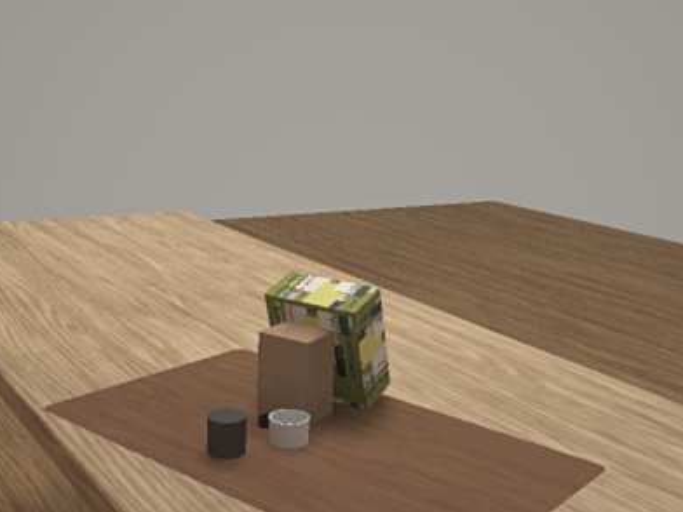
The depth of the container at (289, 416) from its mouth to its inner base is 0.018m.
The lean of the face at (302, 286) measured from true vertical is 73 degrees.
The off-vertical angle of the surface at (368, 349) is 1 degree.
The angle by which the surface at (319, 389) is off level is 90 degrees.
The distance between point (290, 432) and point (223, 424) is 0.064m.
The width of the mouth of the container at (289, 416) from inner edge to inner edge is 0.034m.
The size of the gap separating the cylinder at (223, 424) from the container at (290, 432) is 0.025m.
